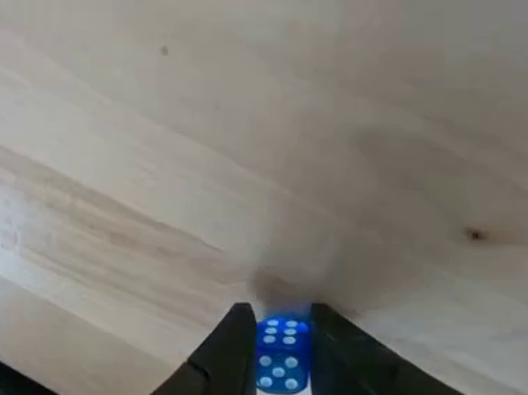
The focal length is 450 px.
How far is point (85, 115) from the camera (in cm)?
10.2
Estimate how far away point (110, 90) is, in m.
0.097
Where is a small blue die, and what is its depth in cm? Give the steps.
Pixel: (283, 330)
Edges: (283, 316), (283, 394)
Apparent size = 394 − 316 = 78 px
Actual size ≈ 1.7 cm
Depth = focal length × actual size ÷ apparent size = 450 × 1.7 ÷ 78 = 9.8 cm
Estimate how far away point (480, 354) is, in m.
0.096
